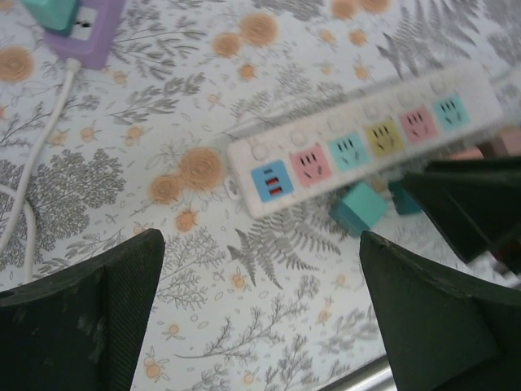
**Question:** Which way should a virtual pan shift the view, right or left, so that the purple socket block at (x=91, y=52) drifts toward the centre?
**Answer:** Left.

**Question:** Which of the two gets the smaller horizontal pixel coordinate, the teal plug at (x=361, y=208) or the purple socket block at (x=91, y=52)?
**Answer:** The purple socket block.

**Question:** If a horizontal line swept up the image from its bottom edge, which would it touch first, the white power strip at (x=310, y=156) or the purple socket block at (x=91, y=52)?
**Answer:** The white power strip.

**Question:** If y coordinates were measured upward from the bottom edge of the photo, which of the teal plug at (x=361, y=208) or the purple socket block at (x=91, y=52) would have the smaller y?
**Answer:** The teal plug.

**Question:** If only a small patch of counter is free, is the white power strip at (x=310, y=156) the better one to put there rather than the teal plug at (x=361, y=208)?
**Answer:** No.

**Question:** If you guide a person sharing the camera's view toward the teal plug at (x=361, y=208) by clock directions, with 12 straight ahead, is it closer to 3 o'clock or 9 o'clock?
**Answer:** 3 o'clock.

